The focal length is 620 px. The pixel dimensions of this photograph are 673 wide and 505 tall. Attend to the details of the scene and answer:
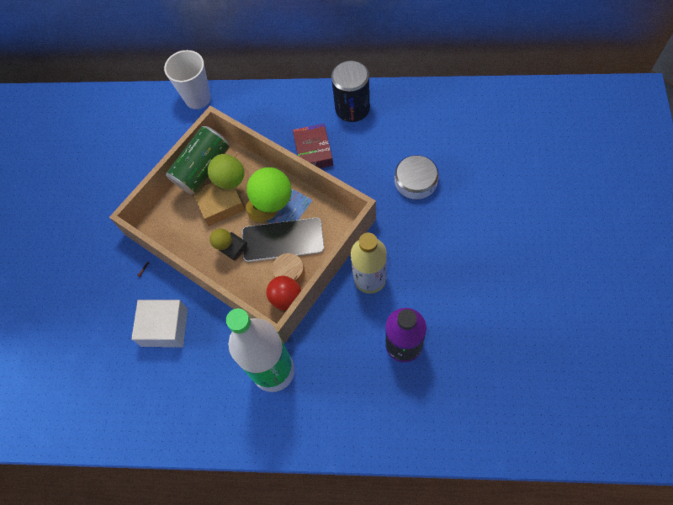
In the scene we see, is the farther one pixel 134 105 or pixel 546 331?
pixel 134 105

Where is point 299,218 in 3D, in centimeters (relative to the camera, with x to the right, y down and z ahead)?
(-7.3, -6.7, 122.1)

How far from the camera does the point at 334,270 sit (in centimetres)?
115.3

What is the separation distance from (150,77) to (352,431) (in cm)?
94.9

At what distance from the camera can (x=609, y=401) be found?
1.047 m

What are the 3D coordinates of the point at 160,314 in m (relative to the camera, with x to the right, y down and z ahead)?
(-0.314, 0.110, 1.110)

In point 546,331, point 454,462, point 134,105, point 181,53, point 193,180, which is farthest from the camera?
point 134,105

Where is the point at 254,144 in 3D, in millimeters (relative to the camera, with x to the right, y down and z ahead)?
(-165, -217, 1252)

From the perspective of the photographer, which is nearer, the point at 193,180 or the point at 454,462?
the point at 454,462

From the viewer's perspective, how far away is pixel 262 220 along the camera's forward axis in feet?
3.924

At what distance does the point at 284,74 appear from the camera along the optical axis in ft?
4.737

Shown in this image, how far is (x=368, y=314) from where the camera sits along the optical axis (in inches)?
44.78

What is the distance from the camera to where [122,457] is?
1065mm

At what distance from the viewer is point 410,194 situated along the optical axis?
3.964 ft

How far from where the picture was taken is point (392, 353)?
3.526ft

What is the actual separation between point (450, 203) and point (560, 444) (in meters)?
0.477

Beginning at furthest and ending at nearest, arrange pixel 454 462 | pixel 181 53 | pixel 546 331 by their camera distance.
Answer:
pixel 181 53 → pixel 546 331 → pixel 454 462

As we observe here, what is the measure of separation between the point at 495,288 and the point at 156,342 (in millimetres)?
619

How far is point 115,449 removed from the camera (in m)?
1.071

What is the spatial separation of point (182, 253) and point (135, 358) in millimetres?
215

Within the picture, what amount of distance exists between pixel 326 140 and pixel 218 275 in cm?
34.8

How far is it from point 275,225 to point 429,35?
1.712 feet
